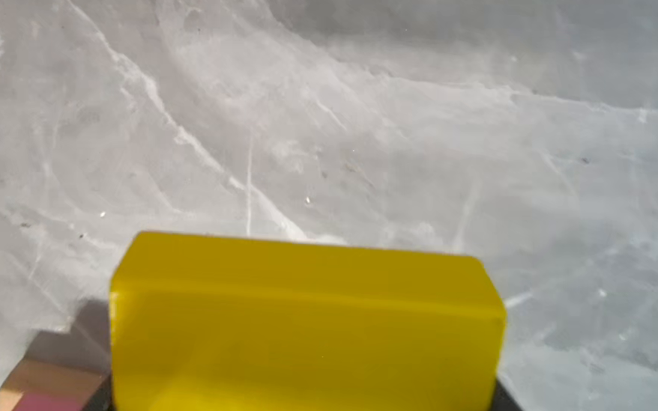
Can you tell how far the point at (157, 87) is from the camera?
Depth: 0.147 m.
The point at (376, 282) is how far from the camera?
Depth: 0.083 m.
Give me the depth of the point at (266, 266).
Its depth is about 0.084 m.
